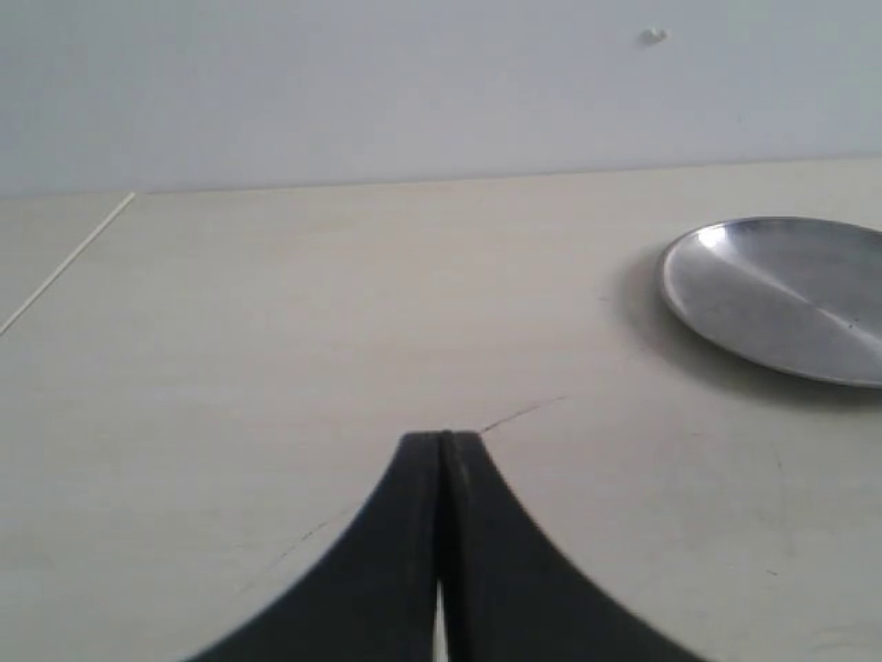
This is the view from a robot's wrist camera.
Q: What is the separation between the fingertips and the plate near column 777, row 297? [cm] Tell me briefly.
A: 42.2 cm, roughly.
